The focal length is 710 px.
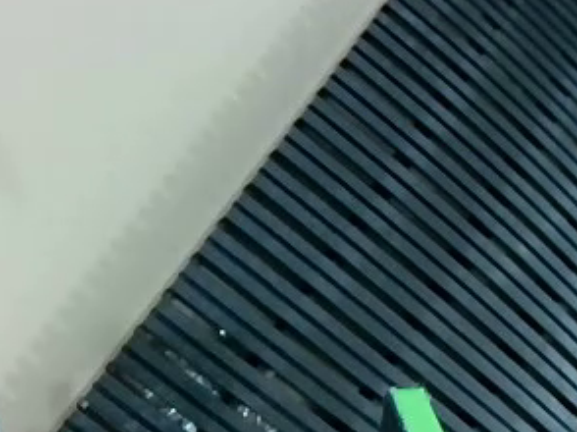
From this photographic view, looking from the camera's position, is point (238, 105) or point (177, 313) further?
point (238, 105)

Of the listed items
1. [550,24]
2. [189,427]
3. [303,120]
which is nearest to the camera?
[189,427]

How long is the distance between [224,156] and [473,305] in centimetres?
11.1

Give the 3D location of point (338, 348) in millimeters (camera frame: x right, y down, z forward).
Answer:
(18, 47, 249)

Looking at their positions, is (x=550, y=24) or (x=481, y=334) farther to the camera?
(x=550, y=24)

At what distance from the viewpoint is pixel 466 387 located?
262mm

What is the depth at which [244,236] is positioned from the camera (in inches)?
9.68

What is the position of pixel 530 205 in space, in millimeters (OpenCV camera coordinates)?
(101, -4, 283)

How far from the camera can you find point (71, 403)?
0.236 metres

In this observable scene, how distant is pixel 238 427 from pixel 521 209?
141 mm

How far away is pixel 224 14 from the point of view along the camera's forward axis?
10.88 inches

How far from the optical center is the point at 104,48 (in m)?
0.260

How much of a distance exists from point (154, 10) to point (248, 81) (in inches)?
1.84

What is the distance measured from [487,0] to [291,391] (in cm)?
18.3

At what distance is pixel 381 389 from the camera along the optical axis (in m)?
0.252

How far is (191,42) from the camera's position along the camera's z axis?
270 millimetres

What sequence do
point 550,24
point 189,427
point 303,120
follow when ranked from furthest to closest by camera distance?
point 550,24, point 303,120, point 189,427

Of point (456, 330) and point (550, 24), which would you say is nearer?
point (456, 330)

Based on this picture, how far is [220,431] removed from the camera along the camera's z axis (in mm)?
232

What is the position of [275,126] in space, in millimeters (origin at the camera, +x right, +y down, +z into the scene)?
(-5, -35, 275)

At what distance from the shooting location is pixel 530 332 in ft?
0.897

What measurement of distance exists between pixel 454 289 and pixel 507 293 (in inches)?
0.96

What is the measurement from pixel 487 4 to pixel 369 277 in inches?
5.17
